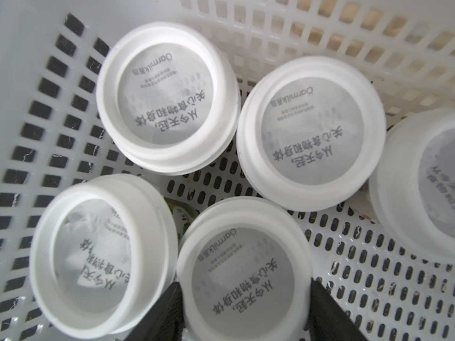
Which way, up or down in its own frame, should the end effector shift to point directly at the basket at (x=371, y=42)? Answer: In the tool frame, the vertical direction toward the basket at (x=371, y=42) is up.
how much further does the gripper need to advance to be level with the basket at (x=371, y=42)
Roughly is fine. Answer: The basket at (x=371, y=42) lies ahead of the gripper tips, along the gripper axis, by 6 cm.
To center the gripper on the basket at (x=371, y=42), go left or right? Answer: To line up with the basket at (x=371, y=42), the gripper must shift right.
